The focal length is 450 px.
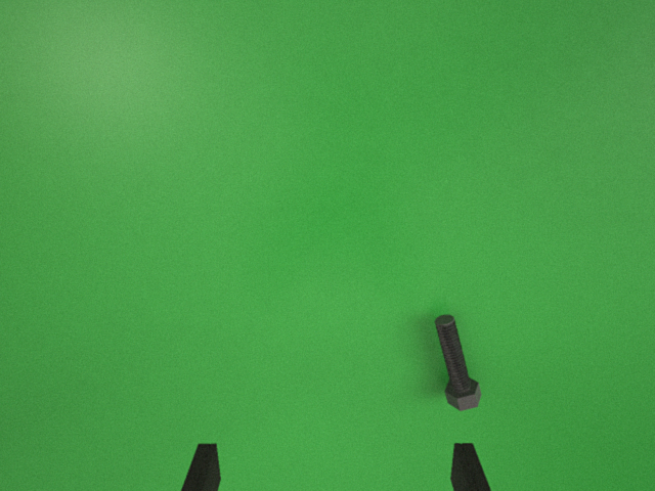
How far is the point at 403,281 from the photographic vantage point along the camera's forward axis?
0.580ft

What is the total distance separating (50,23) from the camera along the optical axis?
0.147 meters

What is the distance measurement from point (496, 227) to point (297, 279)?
3.11 inches

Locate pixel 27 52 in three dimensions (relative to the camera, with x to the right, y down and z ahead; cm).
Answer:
(-10.1, -6.5, 15.0)

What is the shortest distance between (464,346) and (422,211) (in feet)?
0.202

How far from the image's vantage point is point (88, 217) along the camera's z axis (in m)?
0.169

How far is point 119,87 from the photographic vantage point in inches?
6.05

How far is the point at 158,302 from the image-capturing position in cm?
18.0

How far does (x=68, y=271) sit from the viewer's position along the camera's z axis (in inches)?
6.92

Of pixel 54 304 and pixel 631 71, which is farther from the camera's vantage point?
pixel 54 304

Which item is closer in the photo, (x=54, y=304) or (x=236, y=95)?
(x=236, y=95)

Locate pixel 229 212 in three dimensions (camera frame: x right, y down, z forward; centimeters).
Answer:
(-3.7, -1.2, 16.8)

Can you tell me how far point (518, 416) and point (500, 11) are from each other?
0.534 ft

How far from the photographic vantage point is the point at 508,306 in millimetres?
180

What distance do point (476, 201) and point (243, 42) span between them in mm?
99

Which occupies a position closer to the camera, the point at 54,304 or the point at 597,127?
the point at 597,127

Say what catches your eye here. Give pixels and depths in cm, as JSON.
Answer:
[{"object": "bolt", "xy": [459, 381], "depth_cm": 18.1}]

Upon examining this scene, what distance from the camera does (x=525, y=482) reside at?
210 mm
